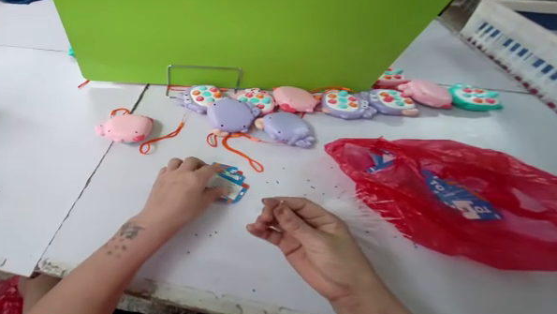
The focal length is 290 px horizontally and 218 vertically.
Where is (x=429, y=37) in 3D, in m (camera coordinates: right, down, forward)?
(0.430, -0.472, 0.991)

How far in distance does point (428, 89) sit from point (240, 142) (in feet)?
1.373

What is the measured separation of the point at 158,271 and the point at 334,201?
26.7cm

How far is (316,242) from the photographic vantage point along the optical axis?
0.333 metres

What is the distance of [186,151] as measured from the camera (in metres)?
0.477

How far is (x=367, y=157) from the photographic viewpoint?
1.859ft

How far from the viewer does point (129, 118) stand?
44.7 centimetres

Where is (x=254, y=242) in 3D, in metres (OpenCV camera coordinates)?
(-0.035, 0.140, 0.418)

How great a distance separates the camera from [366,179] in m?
0.479

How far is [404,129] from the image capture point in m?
0.629

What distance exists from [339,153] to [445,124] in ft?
0.929

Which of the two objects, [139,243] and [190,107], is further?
[190,107]

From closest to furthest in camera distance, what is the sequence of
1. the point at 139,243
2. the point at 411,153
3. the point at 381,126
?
the point at 139,243 → the point at 411,153 → the point at 381,126

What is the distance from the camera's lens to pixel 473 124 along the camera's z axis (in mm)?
692

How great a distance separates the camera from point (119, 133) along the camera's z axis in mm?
424

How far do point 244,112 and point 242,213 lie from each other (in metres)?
0.221

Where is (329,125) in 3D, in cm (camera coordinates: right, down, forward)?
(8.7, -7.9, 59.7)

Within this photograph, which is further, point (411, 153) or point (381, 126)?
point (381, 126)

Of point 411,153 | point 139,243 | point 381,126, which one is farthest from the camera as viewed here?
point 381,126

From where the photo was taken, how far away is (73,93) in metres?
0.499

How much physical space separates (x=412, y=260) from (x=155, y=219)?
12.10 inches

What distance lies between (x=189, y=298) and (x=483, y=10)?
111.1 cm

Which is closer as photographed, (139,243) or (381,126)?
(139,243)
